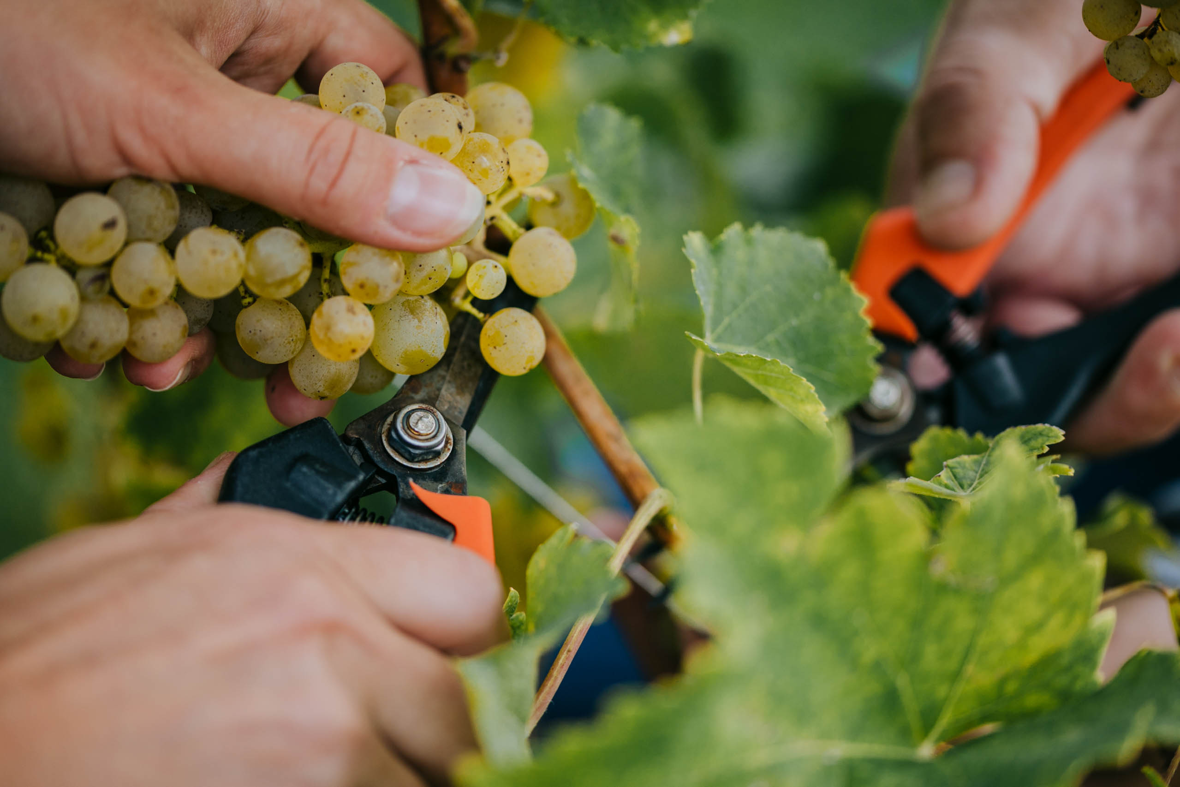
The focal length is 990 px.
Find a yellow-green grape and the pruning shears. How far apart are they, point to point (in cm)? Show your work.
Yellow-green grape: pixel (409, 334), depth ≈ 17.0 cm
Pruning shears: pixel (390, 452), depth ≈ 17.1 cm
Difference in the image plane ≈ 2.1 cm
Depth difference = 17.1 - 17.0 = 0.1 cm
Distance = sqrt(difference in the image plane^2 + depth difference^2) = sqrt(2.1^2 + 0.1^2) = 2.1 cm
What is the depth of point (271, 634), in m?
0.121
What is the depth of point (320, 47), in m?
0.231
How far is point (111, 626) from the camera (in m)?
0.119
